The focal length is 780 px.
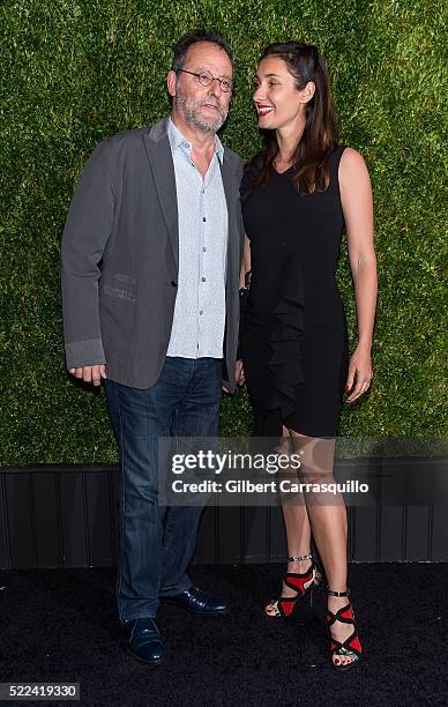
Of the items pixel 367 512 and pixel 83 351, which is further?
pixel 367 512

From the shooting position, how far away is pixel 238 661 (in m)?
2.57

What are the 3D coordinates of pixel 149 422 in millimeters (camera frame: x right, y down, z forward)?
(-242, 223, 2521)

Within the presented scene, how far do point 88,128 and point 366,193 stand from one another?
1151 millimetres

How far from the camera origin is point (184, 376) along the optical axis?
2.56 m

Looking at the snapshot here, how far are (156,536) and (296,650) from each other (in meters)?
0.61

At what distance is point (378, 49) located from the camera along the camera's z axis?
2.89 metres

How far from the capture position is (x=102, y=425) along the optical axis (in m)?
3.18

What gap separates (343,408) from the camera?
3.16m

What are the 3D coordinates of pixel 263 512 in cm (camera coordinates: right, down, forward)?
(16, 66, 321)

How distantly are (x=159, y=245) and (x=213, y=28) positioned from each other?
3.24ft

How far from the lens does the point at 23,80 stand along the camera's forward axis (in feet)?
9.42

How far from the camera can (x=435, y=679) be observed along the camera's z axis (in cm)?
246

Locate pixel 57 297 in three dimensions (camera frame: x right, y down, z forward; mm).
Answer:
(-651, -218, 3031)

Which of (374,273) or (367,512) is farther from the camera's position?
(367,512)

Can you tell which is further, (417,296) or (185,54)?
(417,296)

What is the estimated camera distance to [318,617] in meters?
2.84

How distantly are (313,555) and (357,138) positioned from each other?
168cm

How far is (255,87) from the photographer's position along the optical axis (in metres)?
2.90

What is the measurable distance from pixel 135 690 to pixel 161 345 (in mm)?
1076

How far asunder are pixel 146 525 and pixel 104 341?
2.07ft
